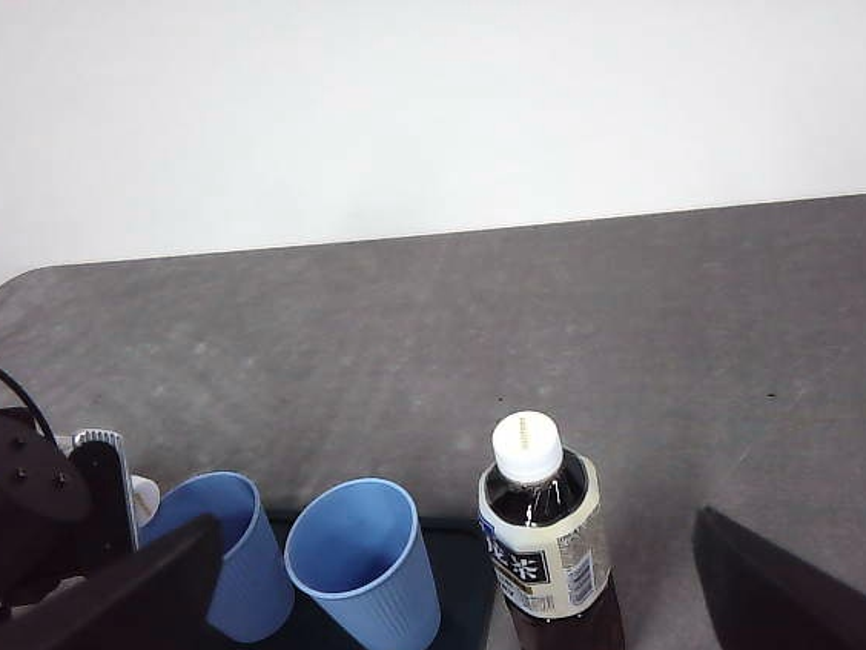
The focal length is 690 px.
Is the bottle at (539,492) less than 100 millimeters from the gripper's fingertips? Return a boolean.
False

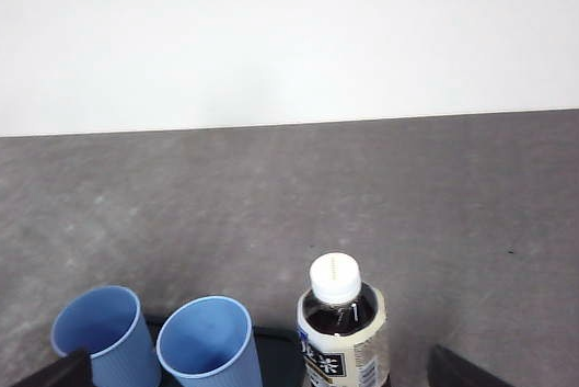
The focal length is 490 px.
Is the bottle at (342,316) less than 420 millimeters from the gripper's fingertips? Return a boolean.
True

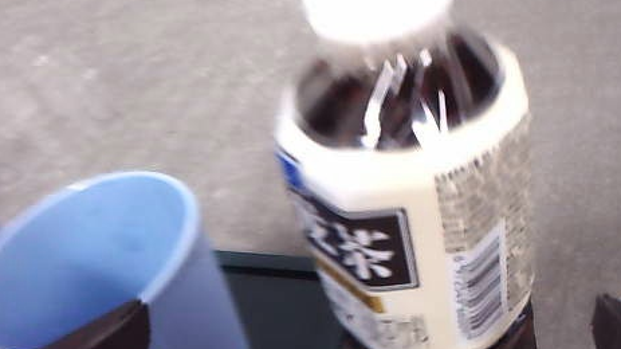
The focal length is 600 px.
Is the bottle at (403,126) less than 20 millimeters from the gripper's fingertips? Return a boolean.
False

